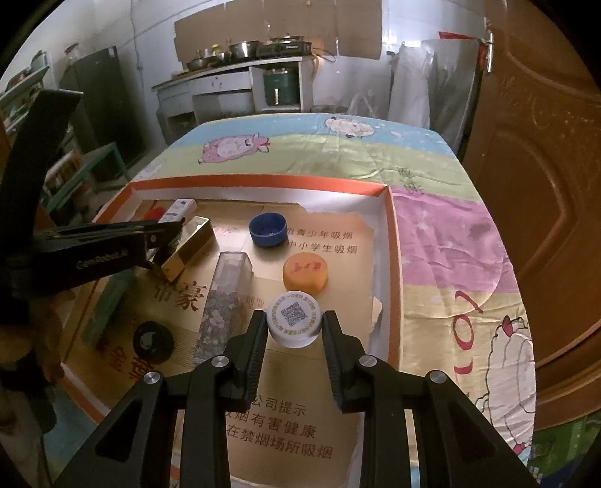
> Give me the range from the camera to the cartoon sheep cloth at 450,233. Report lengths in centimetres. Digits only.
18.5
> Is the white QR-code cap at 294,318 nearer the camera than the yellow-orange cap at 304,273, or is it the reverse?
white QR-code cap
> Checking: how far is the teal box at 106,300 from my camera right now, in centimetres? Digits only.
14.2
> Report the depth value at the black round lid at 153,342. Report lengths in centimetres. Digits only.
12.3
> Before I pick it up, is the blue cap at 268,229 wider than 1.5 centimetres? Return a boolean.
true
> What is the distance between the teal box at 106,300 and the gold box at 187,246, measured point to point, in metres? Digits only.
0.089
